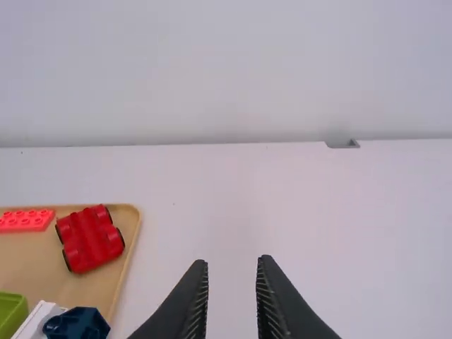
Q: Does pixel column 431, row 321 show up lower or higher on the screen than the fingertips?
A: Lower
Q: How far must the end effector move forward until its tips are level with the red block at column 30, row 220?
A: ~22.7 cm
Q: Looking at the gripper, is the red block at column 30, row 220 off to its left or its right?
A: Left
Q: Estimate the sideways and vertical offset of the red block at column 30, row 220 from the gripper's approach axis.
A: Left 26.8 cm, down 14.4 cm
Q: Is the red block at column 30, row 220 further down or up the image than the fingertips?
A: Up
